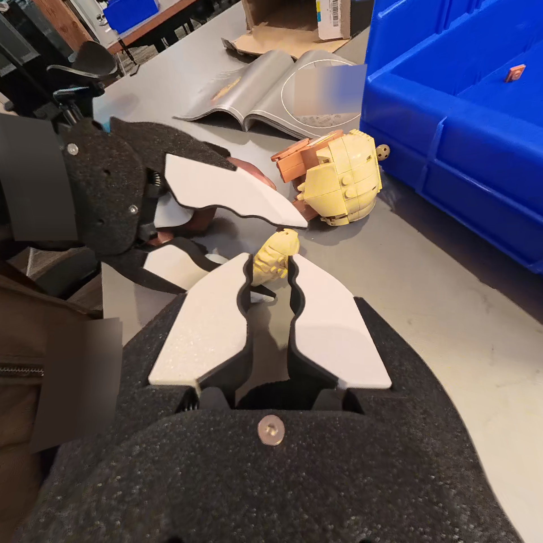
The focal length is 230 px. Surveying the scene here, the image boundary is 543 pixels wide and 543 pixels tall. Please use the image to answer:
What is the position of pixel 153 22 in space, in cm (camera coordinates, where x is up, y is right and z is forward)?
(136.8, -65.0, 125.1)

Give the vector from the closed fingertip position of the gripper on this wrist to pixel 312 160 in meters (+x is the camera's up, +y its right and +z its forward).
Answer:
(0.066, 0.028, 0.010)

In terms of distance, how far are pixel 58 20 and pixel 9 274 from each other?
2982 millimetres

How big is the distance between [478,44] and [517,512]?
0.899 ft

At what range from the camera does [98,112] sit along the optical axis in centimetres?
52.5

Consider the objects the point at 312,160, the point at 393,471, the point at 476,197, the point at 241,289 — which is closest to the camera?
the point at 393,471

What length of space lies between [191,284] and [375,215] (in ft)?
0.512

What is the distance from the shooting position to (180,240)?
15.4cm

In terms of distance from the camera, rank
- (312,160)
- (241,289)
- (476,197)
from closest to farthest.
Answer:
(241,289) → (476,197) → (312,160)

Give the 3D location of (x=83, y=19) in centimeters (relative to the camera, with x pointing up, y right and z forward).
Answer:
(390.4, -291.5, 352.3)

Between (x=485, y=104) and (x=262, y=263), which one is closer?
(x=262, y=263)

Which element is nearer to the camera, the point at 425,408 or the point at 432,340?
the point at 425,408

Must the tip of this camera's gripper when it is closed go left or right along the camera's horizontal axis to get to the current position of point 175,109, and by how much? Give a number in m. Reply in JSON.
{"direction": "left", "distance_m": 0.170}

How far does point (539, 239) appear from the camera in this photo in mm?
107

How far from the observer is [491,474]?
4.26 inches

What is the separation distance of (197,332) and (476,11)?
0.816 ft

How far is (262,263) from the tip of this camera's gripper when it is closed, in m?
0.007

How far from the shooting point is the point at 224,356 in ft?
0.228

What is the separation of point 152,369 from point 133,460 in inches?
0.94

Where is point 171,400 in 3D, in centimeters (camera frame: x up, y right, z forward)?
(-3.3, -2.6, 5.8)

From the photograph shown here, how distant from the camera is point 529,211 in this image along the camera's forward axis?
0.104 m

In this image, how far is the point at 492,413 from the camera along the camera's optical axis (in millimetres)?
117

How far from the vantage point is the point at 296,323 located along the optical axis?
0.269 feet

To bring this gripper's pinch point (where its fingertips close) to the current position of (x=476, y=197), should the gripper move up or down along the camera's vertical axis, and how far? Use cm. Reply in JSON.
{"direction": "up", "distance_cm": 3.1}

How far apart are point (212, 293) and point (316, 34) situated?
476 millimetres

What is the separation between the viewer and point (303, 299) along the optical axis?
9.3 cm

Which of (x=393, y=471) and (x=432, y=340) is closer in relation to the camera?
(x=393, y=471)
